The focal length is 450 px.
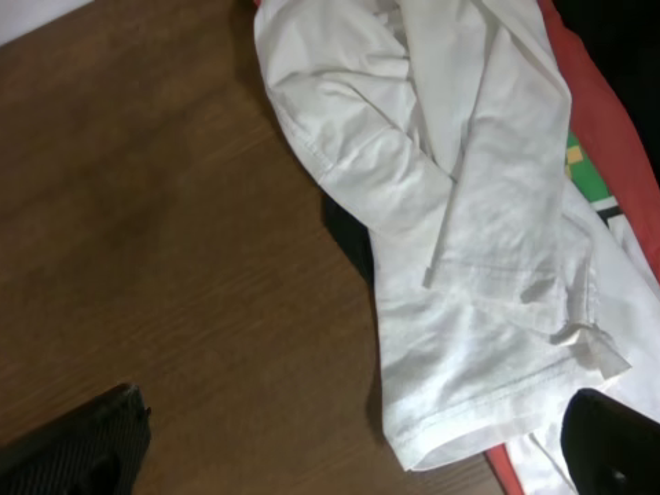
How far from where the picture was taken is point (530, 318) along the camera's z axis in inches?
9.82

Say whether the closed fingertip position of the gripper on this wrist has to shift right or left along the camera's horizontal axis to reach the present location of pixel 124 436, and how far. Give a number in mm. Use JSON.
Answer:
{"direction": "left", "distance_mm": 45}

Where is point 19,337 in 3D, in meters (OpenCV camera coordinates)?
(-0.197, 0.057, 0.294)

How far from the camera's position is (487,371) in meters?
0.258

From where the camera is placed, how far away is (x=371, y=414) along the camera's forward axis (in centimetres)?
28.1

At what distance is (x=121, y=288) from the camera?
0.297 meters

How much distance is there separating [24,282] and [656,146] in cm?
42.3

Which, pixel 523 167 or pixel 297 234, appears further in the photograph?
pixel 297 234

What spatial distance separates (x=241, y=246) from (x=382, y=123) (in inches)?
4.77

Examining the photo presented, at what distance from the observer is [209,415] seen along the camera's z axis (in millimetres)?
284

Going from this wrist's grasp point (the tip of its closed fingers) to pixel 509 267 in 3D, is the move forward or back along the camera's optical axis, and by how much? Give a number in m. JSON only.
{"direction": "forward", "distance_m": 0.159}

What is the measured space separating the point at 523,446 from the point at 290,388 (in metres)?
0.147

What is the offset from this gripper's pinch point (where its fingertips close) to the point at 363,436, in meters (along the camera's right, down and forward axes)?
(0.016, 0.085, 0.185)

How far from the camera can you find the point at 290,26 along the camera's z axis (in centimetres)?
27.3

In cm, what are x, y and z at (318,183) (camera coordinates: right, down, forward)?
(-0.7, -4.2, 29.1)

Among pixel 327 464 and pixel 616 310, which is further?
pixel 327 464

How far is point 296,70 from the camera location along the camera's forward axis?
0.276 m

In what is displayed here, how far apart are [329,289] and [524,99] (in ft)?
0.550

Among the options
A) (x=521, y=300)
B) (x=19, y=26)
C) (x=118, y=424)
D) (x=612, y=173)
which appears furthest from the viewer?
(x=19, y=26)

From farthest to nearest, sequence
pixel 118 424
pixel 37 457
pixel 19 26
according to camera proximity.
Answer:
pixel 19 26 > pixel 118 424 > pixel 37 457

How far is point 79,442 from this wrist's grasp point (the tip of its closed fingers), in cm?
5.0

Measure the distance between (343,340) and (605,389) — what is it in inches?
6.15

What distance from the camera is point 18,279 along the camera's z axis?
0.981 ft

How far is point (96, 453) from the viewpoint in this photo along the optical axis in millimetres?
79

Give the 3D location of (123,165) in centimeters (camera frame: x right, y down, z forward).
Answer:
(-13.9, -5.5, 30.8)

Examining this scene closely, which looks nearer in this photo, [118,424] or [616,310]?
[118,424]

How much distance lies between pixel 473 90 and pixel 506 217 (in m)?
0.079
